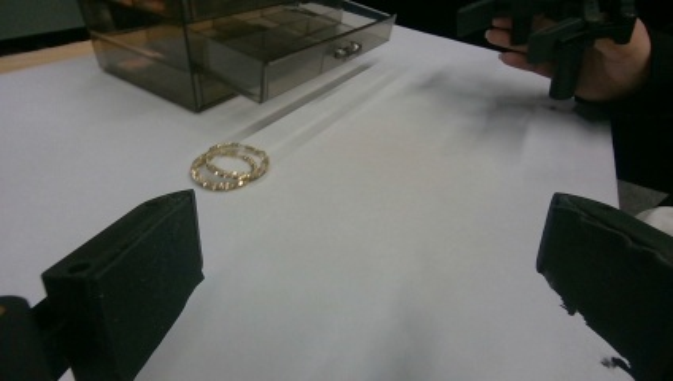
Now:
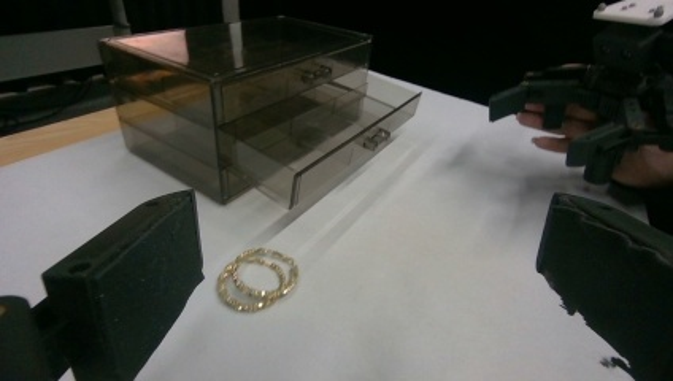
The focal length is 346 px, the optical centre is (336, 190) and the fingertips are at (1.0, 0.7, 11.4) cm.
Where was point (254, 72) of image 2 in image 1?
out of view
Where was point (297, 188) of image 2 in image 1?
[266, 78]
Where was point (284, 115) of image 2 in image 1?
[256, 27]
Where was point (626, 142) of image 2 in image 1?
[582, 34]
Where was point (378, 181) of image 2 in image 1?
[352, 98]
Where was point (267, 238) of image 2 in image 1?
[240, 138]
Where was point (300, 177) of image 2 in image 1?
[267, 65]
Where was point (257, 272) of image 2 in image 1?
[229, 162]
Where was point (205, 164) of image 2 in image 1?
[176, 68]
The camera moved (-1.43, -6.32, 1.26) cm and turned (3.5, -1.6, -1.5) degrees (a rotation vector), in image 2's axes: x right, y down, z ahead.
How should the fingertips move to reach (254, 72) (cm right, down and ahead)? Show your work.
In image 1: out of view, so can't triangulate
Depth ≈ 25.6 cm
Right of the camera = (x - centre x) · depth / focal length = (254 - 336) · 25.6 / 346 = -6.1 cm
Down from the camera = (y - centre y) · depth / focal length = (72 - 190) · 25.6 / 346 = -8.7 cm
Offset = (right, down, depth) - fingertips = (-6.1, -8.7, 25.6) - (1.0, 0.7, 11.4) = (-7.1, -9.4, 14.2) cm
If I closed now, would that point be between the fingertips? no
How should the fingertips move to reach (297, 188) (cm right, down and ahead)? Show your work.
In image 1: (266, 78)
Lens distortion: small
Corrected for the turn = (266, 78) rotated by (-3.5, 1.6, 1.5) degrees = (280, 100)
Disparity in y = 100 - 188 = -88 px
Pixels from centre = 100 - 190 = -90 px
Depth = (focal length · move down - pixels from centre · move ahead) / disparity = (346 · (-6.32) - (-90) · 1.26) / (-88) = (-2186.72 - (-113.4)) / (-88) = -2073.32 / (-88) = 23.6 cm
Right of the camera = (x - centre x) · depth / focal length = (297 - 336) · 23.6 / 346 = -2.7 cm
Down from the camera = (y - centre y) · depth / focal length = (188 - 190) · 23.6 / 346 = -0.1 cm
Offset = (right, down, depth) - fingertips = (-2.7, -0.1, 23.6) - (1.0, 0.7, 11.4) = (-3.7, -0.8, 12.2) cm
If I closed now, would that point be between the fingertips? no
